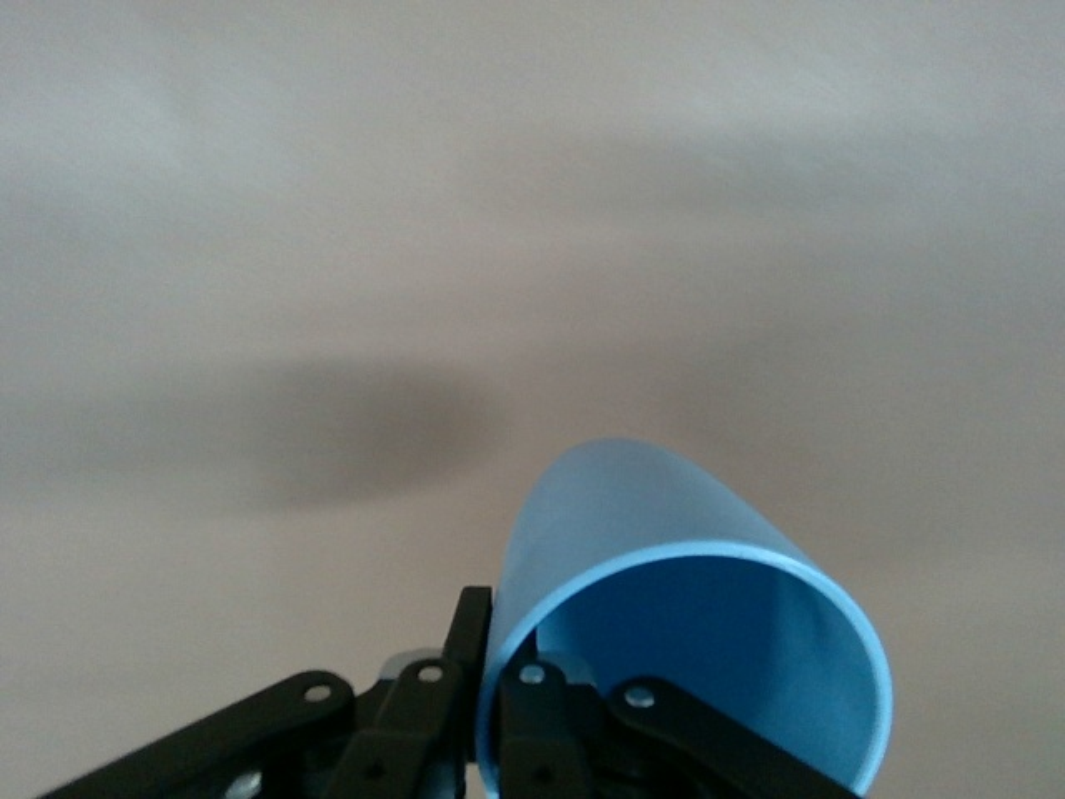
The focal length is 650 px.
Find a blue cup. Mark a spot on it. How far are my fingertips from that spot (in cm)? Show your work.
Where the fingertips would meet: pixel (497, 650), depth ≈ 16.4 cm
Blue cup: pixel (699, 616), depth ≈ 19.7 cm
Ahead = object depth - fingertip depth = 19.7 - 16.4 = 3.3 cm
Right of the fingertips ≈ 6.0 cm
Down from the fingertips ≈ 0.2 cm
Straight-line distance = sqrt(ahead^2 + right^2 + down^2) = sqrt(3.3^2 + 6.0^2 + 0.2^2) = 6.9 cm
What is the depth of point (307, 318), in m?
0.295
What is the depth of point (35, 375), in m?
0.291
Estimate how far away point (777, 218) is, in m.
0.302
